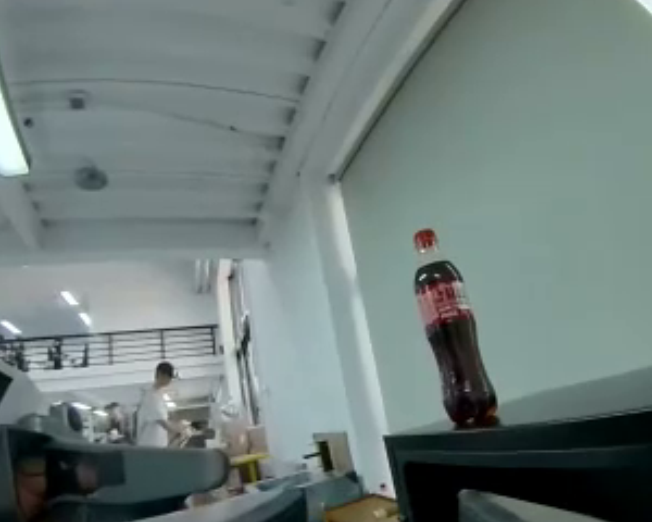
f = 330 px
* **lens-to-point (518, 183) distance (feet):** 3.4
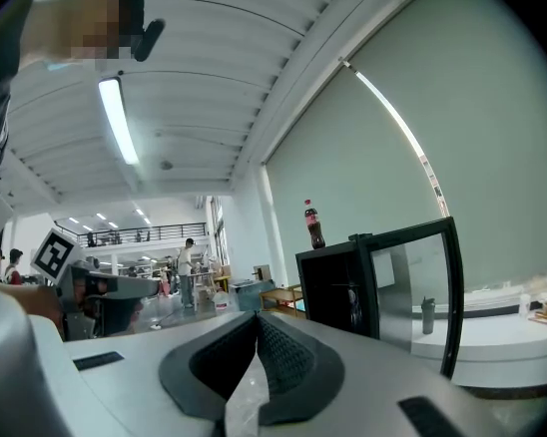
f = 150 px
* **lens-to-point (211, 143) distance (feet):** 7.3
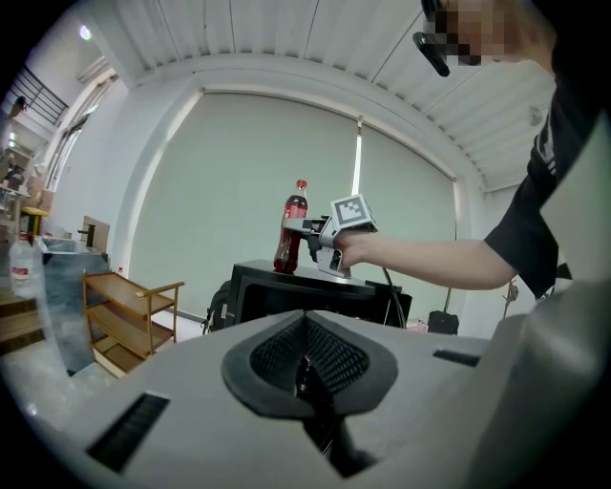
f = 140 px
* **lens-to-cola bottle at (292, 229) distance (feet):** 1.1
